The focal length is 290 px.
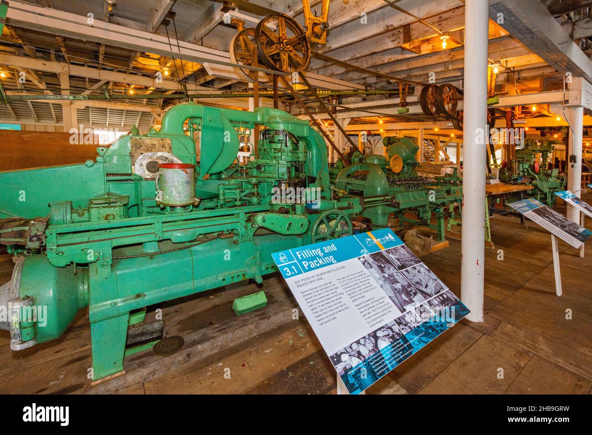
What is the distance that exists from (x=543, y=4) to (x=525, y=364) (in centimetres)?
377

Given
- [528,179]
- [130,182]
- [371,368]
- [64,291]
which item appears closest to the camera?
[371,368]

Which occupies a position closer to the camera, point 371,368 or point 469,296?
point 371,368

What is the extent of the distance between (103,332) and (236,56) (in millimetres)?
3794

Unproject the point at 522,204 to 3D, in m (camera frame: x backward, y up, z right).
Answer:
(-3.23, 0.15, 2.54)

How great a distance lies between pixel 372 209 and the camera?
185 inches

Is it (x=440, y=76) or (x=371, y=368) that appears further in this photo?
(x=440, y=76)

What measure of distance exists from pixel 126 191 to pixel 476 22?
11.1 feet

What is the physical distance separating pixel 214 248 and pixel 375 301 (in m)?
1.59

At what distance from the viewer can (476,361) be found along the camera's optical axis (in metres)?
2.30

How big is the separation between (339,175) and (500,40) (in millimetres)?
3517

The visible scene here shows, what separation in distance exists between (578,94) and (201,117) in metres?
6.04

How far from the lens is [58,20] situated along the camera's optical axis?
302cm

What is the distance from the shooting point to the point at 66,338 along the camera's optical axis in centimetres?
272

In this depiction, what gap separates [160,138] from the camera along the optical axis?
8.24 ft

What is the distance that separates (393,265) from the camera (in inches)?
67.3

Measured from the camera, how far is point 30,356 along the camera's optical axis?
2.44 metres

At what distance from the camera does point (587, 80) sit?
16.3 ft

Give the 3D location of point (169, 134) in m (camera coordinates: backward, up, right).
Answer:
(-2.57, 0.74, -1.13)

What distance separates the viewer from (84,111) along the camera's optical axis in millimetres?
10734

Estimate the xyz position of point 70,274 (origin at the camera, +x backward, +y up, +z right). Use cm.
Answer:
(-211, -42, -166)

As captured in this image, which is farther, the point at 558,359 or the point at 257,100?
the point at 257,100

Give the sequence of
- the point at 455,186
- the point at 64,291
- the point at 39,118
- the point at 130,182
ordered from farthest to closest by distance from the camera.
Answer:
1. the point at 39,118
2. the point at 455,186
3. the point at 130,182
4. the point at 64,291
